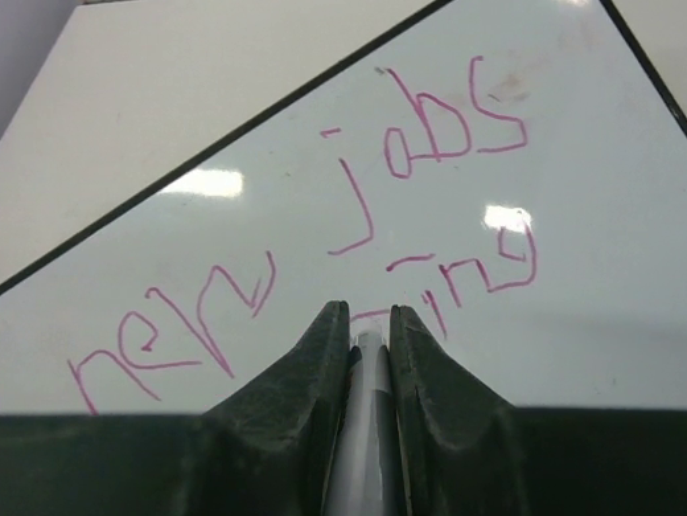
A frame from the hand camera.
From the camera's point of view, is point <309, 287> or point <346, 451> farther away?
point <309, 287>

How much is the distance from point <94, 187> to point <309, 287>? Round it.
about 43 cm

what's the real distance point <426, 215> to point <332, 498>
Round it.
about 24 cm

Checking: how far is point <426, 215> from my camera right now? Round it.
about 31 cm

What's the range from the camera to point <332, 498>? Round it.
about 8 cm

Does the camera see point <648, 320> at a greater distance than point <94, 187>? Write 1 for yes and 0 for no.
0

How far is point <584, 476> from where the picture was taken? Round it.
about 3 cm

